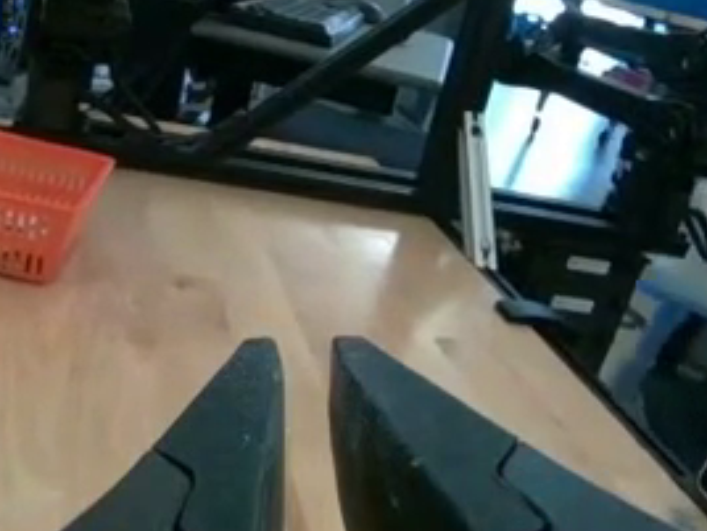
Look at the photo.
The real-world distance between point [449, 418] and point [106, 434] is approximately 32.4cm.
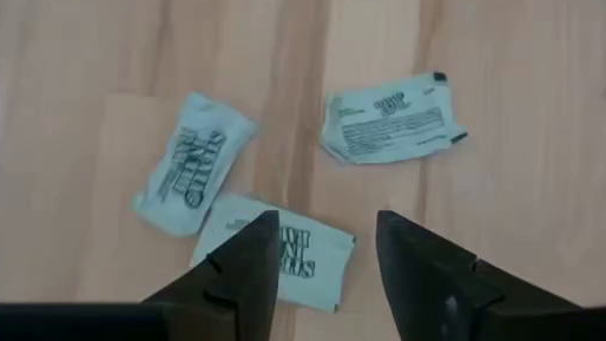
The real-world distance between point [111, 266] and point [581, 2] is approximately 22.7cm.
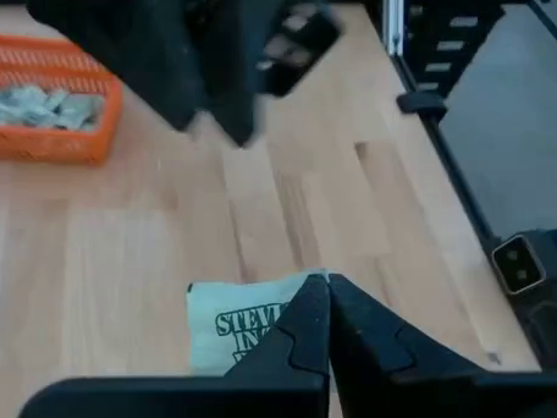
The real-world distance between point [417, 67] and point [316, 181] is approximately 40.2cm.
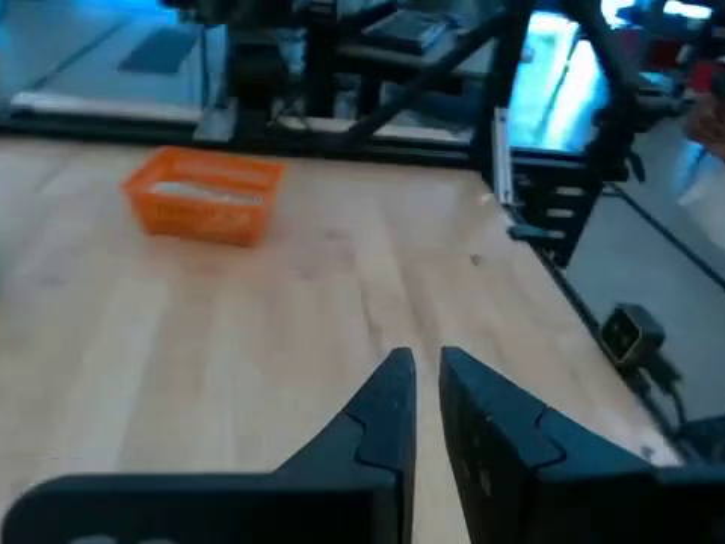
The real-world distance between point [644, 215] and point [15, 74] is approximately 416.5cm.
